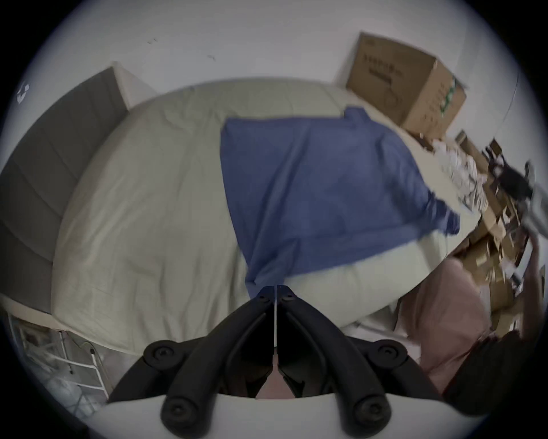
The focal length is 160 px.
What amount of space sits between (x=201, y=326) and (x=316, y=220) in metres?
0.246

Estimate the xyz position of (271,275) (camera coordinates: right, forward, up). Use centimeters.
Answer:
(-0.4, 22.0, -7.7)

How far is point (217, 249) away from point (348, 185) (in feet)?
0.904

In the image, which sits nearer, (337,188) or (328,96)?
(337,188)

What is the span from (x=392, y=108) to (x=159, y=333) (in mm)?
1198

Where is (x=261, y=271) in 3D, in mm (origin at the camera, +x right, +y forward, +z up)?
(-18, 223, -72)

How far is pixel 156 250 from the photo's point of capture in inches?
8.52

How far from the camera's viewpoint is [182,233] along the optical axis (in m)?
0.235

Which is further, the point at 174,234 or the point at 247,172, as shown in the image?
the point at 247,172

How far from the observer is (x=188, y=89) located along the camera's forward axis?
1.662ft

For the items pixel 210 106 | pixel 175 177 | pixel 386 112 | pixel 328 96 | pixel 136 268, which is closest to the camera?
pixel 136 268

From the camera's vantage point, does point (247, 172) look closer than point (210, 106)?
Yes

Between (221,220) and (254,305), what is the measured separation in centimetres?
18.8

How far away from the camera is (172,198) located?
0.854ft

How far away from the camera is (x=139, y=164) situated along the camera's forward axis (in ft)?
0.964

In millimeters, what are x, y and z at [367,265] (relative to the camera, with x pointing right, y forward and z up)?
(164, 248, -80)

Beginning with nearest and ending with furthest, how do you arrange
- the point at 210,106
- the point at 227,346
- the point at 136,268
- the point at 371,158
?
the point at 227,346 < the point at 136,268 < the point at 371,158 < the point at 210,106

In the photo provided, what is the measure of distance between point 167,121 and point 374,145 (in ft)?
2.061

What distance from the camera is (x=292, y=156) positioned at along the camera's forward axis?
1.032 ft

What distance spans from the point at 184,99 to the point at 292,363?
763 mm

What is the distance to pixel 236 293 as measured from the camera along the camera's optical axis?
0.210 m

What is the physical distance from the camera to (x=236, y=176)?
0.291m

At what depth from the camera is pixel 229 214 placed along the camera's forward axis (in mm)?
256
